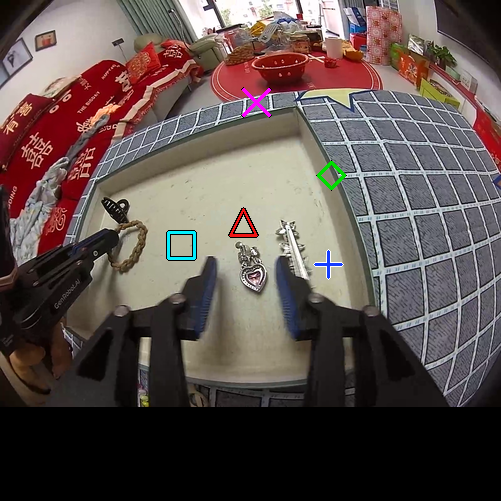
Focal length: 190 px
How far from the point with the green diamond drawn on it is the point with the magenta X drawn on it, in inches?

7.6

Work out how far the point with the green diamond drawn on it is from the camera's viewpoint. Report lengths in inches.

4.8

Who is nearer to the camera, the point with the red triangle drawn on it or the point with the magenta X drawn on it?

point with the red triangle drawn on it

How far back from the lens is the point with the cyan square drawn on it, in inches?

6.4

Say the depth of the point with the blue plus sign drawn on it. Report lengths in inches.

4.8

